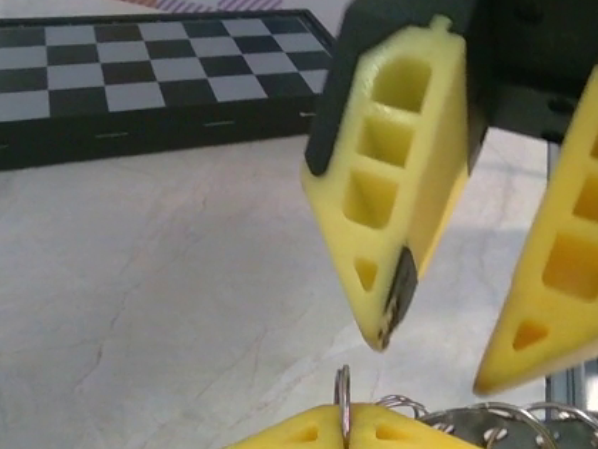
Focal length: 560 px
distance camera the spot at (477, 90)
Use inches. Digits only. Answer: 5.0
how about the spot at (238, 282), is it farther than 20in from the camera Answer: No
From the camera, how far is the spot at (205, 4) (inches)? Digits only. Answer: 29.1
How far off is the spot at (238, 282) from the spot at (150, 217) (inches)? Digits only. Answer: 3.4
